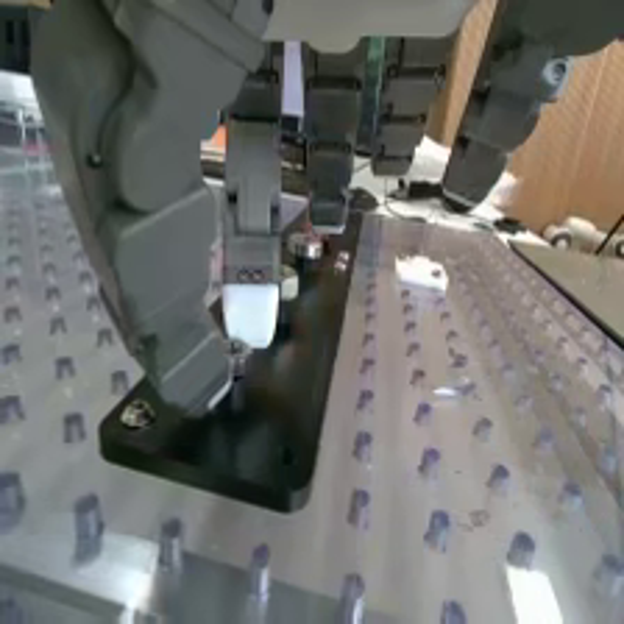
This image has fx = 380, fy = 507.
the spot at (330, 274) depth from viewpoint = 10 inches
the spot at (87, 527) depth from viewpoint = 4 inches
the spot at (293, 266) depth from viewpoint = 10 inches
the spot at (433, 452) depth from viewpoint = 6 inches
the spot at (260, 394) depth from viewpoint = 6 inches
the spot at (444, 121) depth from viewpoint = 100 inches
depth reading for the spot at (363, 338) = 8 inches
